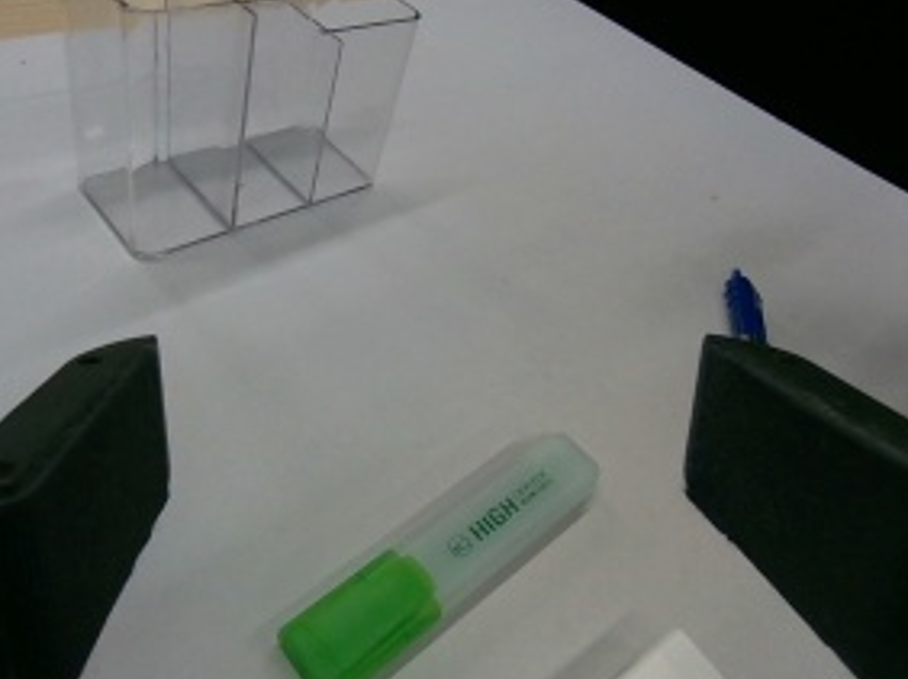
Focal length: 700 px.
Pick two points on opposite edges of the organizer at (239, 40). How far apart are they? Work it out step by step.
Actual span ≈ 13.0 cm
Edge pixels: (72, 98), (394, 98)
Span in pixels = 394 − 72 = 322 px
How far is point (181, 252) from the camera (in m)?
0.288
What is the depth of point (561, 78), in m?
0.485
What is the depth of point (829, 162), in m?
0.484
